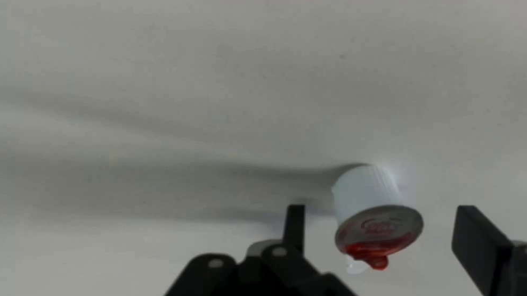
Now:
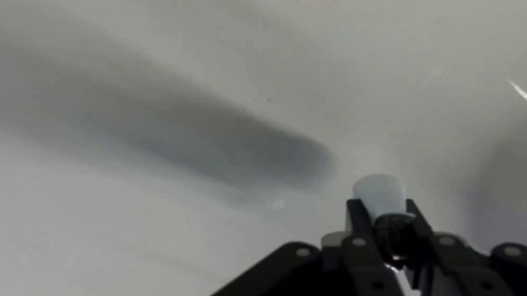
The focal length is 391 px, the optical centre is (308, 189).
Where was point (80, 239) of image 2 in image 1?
[158, 266]
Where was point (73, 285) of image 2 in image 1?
out of view
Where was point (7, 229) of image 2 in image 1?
[82, 274]
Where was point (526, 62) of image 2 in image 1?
out of view
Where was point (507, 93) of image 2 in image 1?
out of view
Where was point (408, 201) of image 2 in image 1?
on the gripper
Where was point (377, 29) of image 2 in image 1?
out of view
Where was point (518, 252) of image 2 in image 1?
on the gripper
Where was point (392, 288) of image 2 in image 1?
on the gripper
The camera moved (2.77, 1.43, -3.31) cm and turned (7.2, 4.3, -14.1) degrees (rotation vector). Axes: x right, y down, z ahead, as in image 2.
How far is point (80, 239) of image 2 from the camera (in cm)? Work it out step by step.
Same point in image 1: (158, 266)
Lens distortion: small
Without the rotation = (158, 266) rotated by (-7.2, -4.3, 14.1) degrees = (97, 276)
Shift in y = 276 − 239 = 37 px
Pixels from centre = 276 − 189 = 87 px
Depth = (focal length × move down − pixels from centre × move ahead) / shift = (391 × 1.43 − 87 × (-3.31)) / 37 = (559.13 − (-287.97)) / 37 = 847.1 / 37 = 22.9 cm
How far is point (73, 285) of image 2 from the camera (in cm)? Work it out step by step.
Same point in image 1: out of view, so can't triangulate
Depth by eye ≈ 25.5 cm
